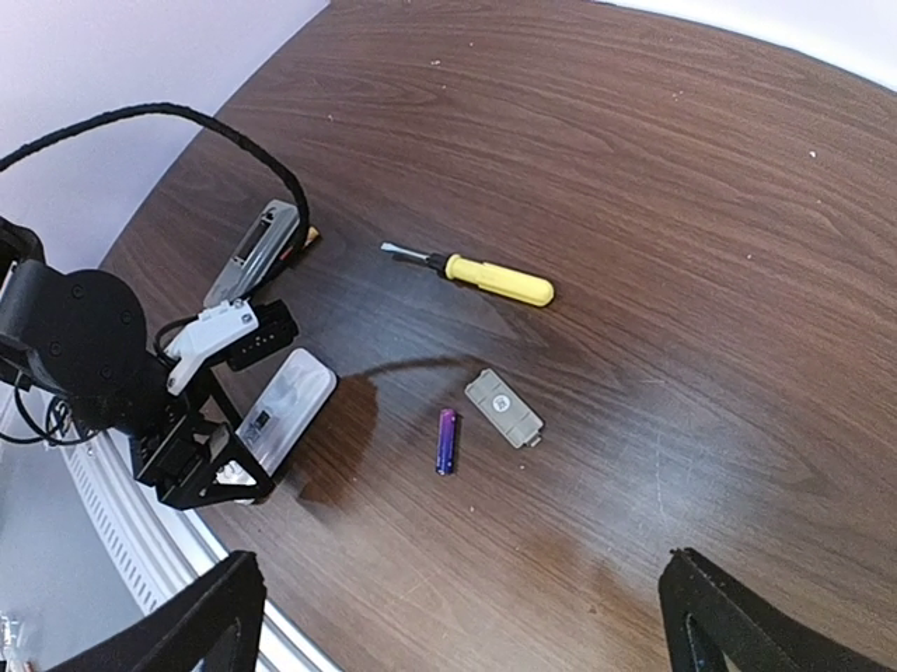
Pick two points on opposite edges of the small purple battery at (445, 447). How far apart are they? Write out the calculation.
Physical span ≈ 4.4 cm
Edges: (444, 475), (448, 409)
Apparent span = sqrt((448 - 444)^2 + (475 - 409)^2) = 66 px
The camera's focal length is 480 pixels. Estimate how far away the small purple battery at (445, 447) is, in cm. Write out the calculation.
Distance = focal length * physical span / apparent span = 480 * 4.4 / 66 = 32.0 cm
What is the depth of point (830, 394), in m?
0.245
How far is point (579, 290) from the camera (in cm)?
33.1
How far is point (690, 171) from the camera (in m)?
0.341
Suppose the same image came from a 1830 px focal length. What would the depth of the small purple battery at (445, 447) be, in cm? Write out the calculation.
Distance = focal length * physical span / apparent span = 1830 * 4.4 / 66 = 122.0 cm
